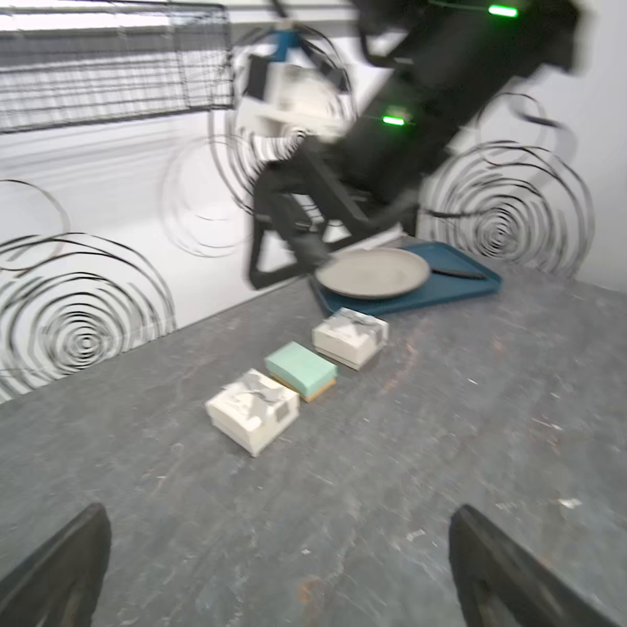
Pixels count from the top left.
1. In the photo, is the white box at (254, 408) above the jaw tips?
Yes.
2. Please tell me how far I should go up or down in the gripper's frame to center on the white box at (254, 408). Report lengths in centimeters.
Down by 16.6 centimetres.
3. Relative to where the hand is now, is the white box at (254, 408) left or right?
Left.
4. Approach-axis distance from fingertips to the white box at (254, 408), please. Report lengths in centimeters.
23.2 centimetres.
